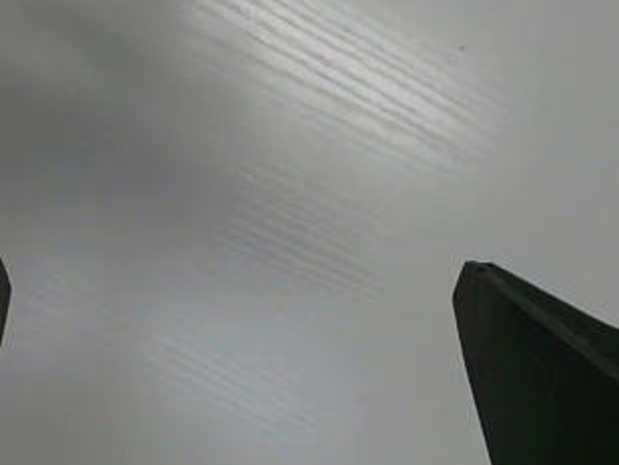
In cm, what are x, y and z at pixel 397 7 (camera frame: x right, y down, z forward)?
(3.5, -9.1, 31.7)

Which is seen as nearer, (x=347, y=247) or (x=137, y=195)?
(x=137, y=195)

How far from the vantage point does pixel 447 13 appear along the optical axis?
12.68 inches

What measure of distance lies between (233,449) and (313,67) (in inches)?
6.86

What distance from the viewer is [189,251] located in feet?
1.09

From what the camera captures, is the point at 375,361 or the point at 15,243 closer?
the point at 15,243

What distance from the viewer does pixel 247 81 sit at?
315 millimetres

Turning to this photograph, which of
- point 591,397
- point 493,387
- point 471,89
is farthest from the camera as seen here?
point 471,89

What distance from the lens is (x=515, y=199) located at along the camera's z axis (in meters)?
0.35

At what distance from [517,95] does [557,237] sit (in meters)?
0.07

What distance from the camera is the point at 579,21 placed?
0.33 meters

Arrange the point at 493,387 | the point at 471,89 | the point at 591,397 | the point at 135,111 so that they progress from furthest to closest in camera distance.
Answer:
the point at 471,89, the point at 135,111, the point at 493,387, the point at 591,397

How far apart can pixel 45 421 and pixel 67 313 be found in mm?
51

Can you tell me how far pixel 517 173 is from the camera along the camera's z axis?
34.8cm

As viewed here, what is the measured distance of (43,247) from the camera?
319mm

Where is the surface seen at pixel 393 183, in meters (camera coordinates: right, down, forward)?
(0.035, -0.021, 0.339)

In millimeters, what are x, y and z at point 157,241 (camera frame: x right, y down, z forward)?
(-64, 4, 327)

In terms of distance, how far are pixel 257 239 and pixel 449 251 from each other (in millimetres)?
85

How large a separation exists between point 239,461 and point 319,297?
85 millimetres

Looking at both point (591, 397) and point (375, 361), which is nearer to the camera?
point (591, 397)

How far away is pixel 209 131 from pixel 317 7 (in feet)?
0.22

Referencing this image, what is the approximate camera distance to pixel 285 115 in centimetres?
32.1

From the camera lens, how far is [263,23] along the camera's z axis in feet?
1.01
